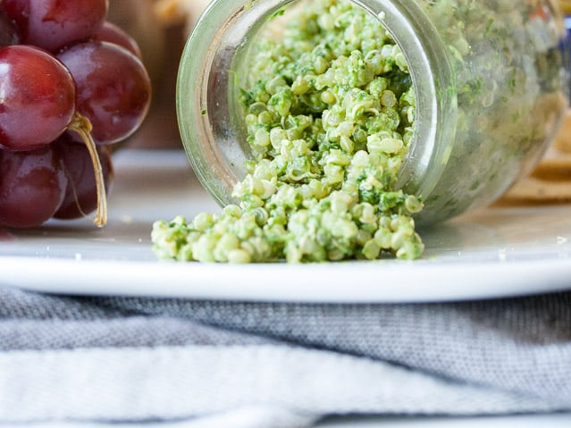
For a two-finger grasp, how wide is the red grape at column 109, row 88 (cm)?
1.8 centimetres
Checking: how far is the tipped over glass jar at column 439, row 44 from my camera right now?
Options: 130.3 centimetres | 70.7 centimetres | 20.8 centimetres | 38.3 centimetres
38.3 centimetres
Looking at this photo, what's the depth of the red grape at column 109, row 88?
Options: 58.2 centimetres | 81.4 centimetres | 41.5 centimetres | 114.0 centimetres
41.5 centimetres
